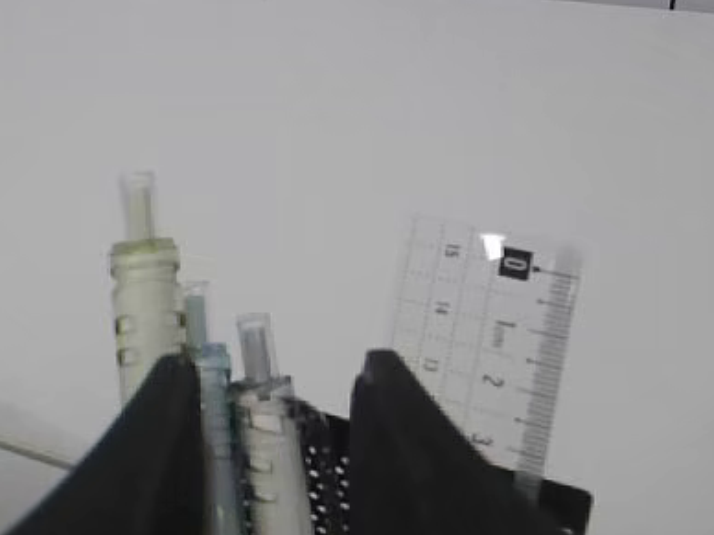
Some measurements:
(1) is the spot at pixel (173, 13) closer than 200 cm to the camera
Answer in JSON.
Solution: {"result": true}
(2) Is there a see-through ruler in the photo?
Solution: Yes, there is.
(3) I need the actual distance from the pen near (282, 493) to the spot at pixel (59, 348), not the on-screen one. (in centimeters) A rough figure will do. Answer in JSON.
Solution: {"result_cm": 22}
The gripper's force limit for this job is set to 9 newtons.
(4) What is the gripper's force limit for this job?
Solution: The force limit is 9 newtons.
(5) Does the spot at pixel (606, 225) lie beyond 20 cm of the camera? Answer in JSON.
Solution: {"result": true}
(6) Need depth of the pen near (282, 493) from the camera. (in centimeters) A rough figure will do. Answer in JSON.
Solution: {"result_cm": 16}
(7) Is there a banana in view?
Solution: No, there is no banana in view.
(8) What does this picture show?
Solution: Two dark gripper fingers are in front of a black holder with dotted sides, which has some pale pens or markers and a clear ruler standing in it, against a plain light background.
